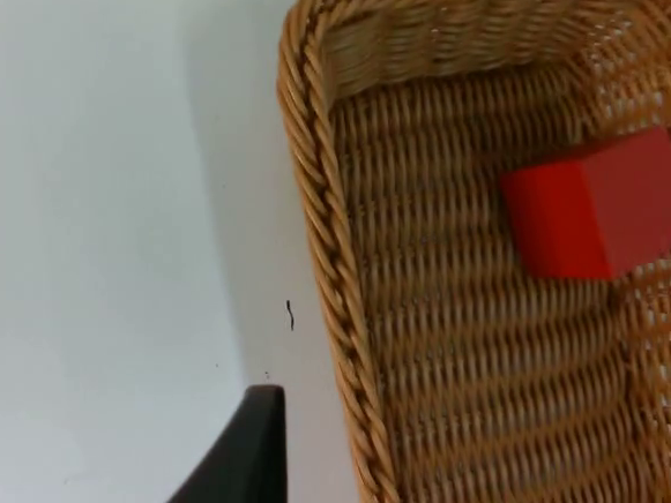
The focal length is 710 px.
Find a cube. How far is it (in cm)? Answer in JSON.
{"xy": [590, 209], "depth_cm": 27.3}
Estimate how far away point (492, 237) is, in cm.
32.0
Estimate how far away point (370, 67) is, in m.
0.30
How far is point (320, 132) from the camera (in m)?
0.24
